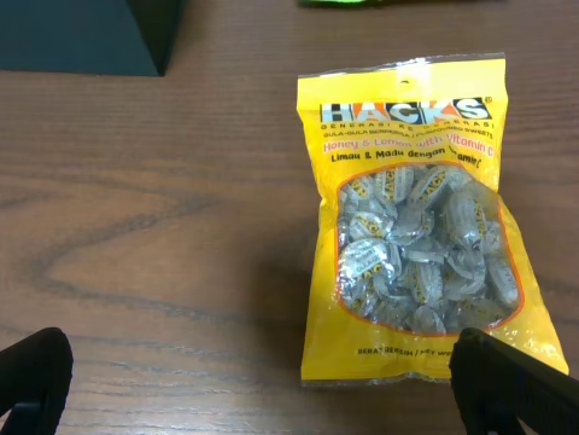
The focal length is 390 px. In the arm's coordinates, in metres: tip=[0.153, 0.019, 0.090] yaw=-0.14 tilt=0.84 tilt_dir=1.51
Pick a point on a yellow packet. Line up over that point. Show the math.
Yellow packet: at (425, 273)
Spot straight below the gripper: (278, 372)
Gap right in the picture ≈ 0.068 m
Gap up in the picture ≈ 0.041 m
Picture right, in the arm's axes = (cos(yaw), sin(yaw)) = (cos(-0.14), sin(-0.14)) = (0.990, -0.140)
Picture up, in the arm's axes = (-sin(yaw), cos(yaw)) = (0.140, 0.990)
Move = gap right · picture right + gap up · picture up = 0.068 · (0.990, -0.140) + 0.041 · (0.140, 0.990) = (0.073, 0.031) m
Goal = tip + move = (0.153, 0.019) + (0.073, 0.031) = (0.226, 0.050) m
Distance to move = √(0.073² + 0.031²) = 0.079 m
Lined up already (within 0.02 m)? 0.079 ≥ 0.02, so no
